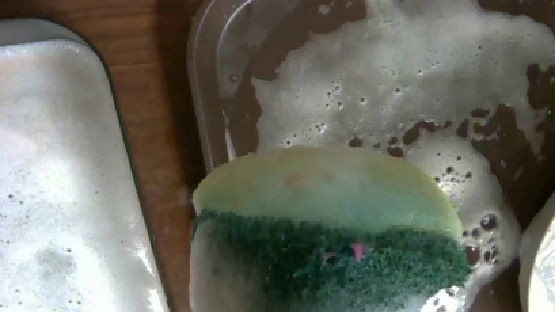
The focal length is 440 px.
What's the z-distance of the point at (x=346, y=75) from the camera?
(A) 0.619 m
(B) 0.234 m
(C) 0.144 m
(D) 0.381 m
B
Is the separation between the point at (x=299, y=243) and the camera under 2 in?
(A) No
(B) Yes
A
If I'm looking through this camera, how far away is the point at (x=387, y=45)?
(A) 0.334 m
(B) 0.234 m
B
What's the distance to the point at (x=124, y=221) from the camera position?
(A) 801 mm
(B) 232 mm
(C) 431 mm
B
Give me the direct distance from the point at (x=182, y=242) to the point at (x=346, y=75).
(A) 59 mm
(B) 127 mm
B
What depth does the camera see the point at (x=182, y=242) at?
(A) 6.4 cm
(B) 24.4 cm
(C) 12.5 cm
B
